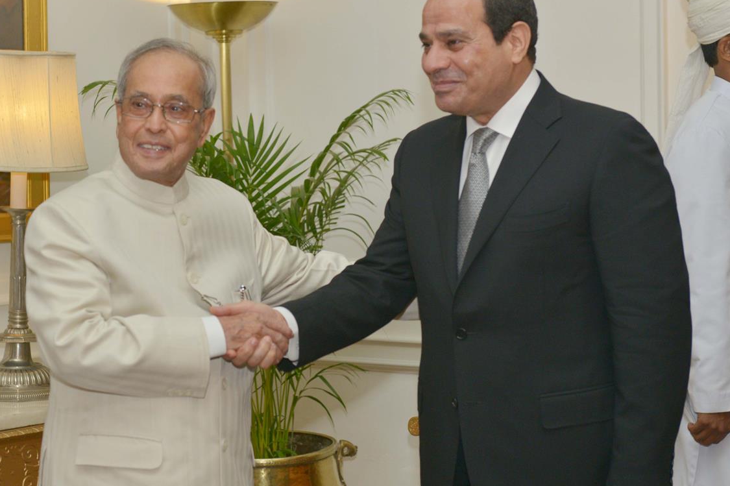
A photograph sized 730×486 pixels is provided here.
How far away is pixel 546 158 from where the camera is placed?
230 centimetres

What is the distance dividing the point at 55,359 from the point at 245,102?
2975 mm

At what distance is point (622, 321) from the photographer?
2227 millimetres

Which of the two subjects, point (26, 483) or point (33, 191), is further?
point (33, 191)

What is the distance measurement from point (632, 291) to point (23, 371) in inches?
89.1

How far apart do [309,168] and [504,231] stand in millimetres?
2468

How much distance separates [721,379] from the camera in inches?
117

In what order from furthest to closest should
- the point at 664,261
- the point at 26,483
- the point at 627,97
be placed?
the point at 627,97, the point at 26,483, the point at 664,261

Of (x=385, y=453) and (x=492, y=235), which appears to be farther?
(x=385, y=453)

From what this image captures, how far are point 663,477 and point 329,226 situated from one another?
269 cm

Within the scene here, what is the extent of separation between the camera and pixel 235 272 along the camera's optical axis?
249 centimetres

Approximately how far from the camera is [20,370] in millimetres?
3601

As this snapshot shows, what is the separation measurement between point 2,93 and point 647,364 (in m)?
2.30

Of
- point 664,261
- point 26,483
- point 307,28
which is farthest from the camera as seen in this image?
point 307,28

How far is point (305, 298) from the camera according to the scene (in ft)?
9.00

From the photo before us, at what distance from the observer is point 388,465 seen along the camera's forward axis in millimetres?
4700

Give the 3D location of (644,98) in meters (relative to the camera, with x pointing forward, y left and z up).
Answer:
(4.02, -1.07, 0.56)

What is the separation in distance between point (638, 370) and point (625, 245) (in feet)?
0.88

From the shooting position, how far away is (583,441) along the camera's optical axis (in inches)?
89.1

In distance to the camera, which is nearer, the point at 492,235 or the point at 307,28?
the point at 492,235

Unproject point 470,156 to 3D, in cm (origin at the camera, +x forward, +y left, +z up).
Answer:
(244, -25, 20)

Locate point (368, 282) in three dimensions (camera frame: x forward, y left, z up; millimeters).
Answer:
(2750, -10, -104)

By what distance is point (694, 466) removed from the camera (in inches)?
123
